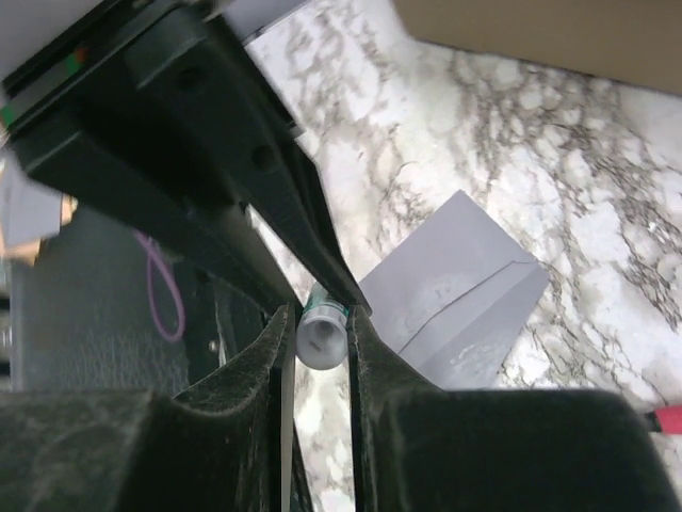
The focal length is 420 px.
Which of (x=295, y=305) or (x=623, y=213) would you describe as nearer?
(x=295, y=305)

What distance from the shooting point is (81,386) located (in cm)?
62.3

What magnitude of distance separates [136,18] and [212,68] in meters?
0.02

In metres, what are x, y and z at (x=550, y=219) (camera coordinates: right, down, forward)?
(0.201, -0.039, 0.405)

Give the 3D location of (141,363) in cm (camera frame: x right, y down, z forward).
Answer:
(-28.5, 14.6, 58.2)

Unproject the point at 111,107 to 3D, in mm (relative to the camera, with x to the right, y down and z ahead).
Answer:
(-66, -43, 116)

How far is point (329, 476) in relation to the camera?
0.44 metres

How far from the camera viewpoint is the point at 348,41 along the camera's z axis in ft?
1.81

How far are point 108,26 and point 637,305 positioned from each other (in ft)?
1.38

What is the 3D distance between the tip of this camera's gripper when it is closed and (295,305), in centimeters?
1.9

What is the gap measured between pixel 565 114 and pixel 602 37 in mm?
81

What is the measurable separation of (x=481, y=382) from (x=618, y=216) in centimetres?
20.0

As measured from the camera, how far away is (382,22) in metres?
0.54

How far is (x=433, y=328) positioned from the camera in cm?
43.0

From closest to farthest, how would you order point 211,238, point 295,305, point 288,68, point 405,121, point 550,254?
point 211,238
point 295,305
point 550,254
point 405,121
point 288,68

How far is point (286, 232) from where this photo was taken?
14.8 cm

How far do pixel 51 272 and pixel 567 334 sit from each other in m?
0.78

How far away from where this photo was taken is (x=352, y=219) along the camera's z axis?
0.49 meters

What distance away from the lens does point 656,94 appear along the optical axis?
388 mm

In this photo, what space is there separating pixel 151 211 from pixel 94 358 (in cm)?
60.9

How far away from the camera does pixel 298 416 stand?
10.3 cm

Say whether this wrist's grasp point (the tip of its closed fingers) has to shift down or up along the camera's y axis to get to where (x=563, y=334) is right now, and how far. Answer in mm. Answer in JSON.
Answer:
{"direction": "down", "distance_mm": 50}

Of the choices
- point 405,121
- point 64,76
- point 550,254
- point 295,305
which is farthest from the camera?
point 405,121

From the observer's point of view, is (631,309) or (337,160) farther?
(337,160)

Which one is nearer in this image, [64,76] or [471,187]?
[64,76]

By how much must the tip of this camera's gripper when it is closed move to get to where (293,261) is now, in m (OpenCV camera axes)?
(-0.056, -0.016, 0.366)

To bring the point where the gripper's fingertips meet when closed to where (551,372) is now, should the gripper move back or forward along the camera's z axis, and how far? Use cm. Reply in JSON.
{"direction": "forward", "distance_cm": 22.9}
